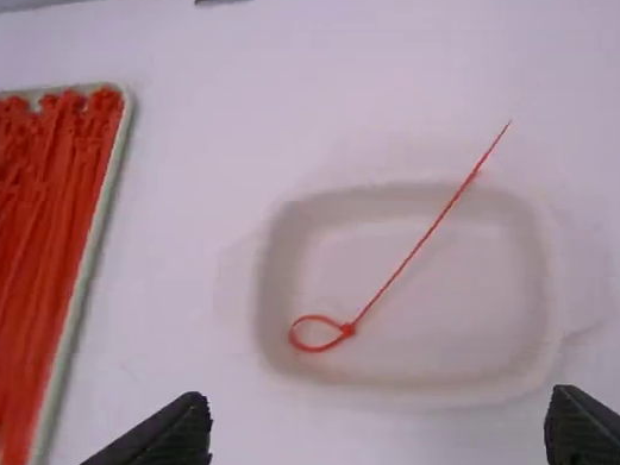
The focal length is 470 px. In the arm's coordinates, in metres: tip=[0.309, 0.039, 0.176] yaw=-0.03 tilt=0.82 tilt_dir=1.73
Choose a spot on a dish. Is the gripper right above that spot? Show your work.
Dish: pixel (411, 385)
Going straight down, the gripper lands at: (451, 413)
Error right in the picture ≈ -0.023 m
Error up in the picture ≈ 0.016 m
Picture right, in the arm's axes = (cos(yaw), sin(yaw)) = (cos(-0.03), sin(-0.03)) = (1.000, -0.030)
Picture up, in the arm's axes = (-sin(yaw), cos(yaw)) = (0.030, 1.000)
Move = error right × picture right + error up × picture up = -0.023 × (1.000, -0.030) + 0.016 × (0.030, 1.000) = (-0.023, 0.017) m
New position = tip + move = (0.309, 0.039) + (-0.023, 0.017) = (0.286, 0.056) m
Length of the move = √((-0.023)² + 0.017²) = 0.029 m
Lined up (within 0.02 m)? 0.029 ≥ 0.02, so no
